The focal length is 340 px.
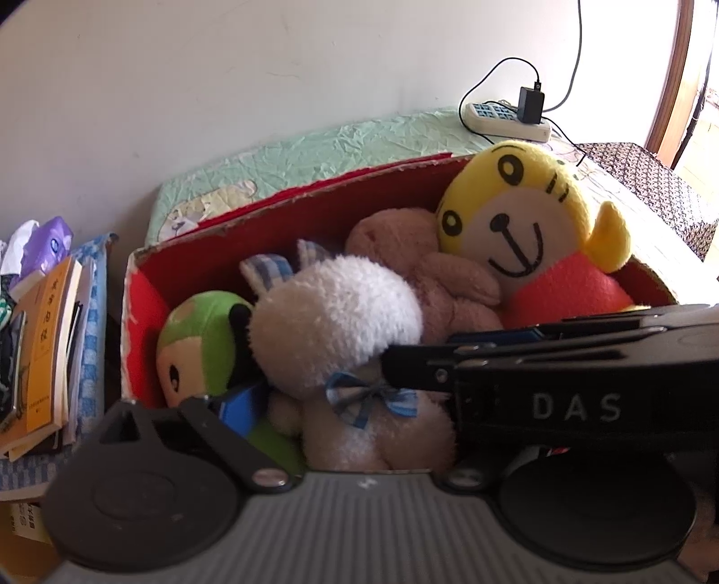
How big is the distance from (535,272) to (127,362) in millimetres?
222

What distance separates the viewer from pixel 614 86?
2.266 ft

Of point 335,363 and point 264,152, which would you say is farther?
point 264,152

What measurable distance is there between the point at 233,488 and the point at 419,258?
0.164 metres

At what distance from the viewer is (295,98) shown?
49.8cm

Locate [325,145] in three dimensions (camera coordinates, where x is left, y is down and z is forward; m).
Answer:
(0.077, -0.261, 0.523)

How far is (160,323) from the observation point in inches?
7.26

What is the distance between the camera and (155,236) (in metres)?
0.393

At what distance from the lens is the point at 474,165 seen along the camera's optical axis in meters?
0.196

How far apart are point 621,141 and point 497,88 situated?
73.0 cm

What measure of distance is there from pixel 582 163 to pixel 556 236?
0.487 metres

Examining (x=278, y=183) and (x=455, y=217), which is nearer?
(x=455, y=217)

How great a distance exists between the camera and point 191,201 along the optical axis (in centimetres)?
43.8

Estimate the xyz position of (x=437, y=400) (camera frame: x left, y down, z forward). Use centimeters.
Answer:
(-2.9, 4.5, 14.2)

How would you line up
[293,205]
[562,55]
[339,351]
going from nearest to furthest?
[339,351]
[293,205]
[562,55]

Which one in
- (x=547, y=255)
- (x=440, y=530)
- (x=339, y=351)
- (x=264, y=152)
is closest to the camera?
(x=440, y=530)

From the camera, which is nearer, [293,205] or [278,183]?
[293,205]

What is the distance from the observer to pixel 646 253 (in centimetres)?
35.0

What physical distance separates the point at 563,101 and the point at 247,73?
2.526ft

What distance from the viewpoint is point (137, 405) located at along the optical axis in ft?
0.264

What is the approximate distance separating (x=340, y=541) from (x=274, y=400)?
9.9 cm

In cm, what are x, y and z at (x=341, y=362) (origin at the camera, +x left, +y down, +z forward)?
(1.1, 2.4, 12.5)

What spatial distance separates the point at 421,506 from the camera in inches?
2.02
